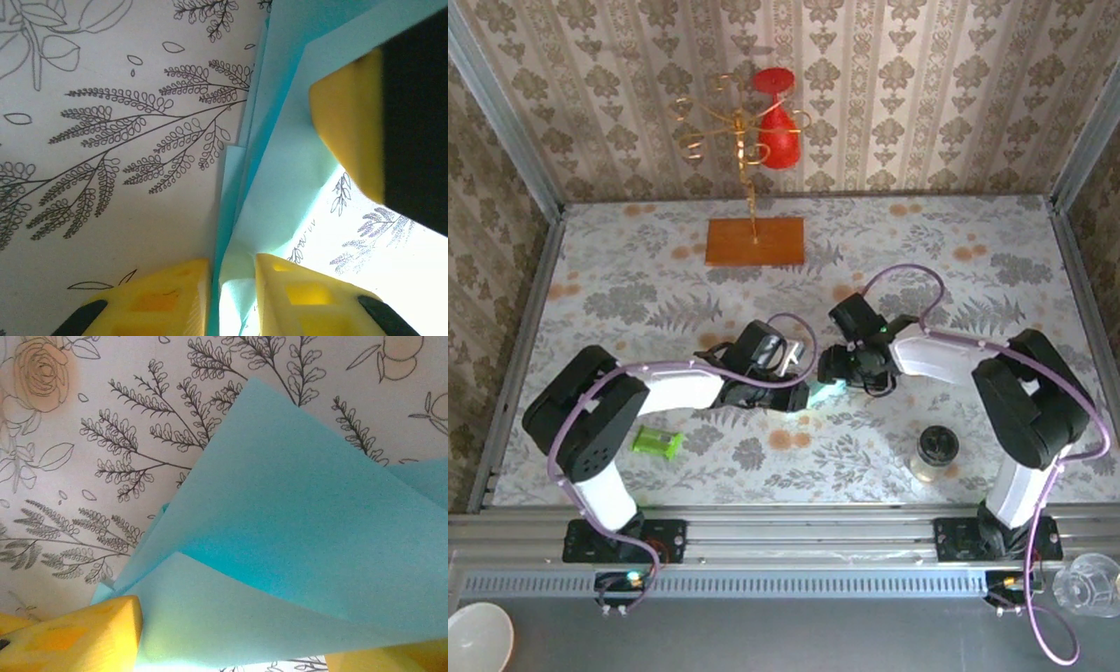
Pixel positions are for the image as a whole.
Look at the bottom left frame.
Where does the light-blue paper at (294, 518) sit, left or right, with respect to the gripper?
Right
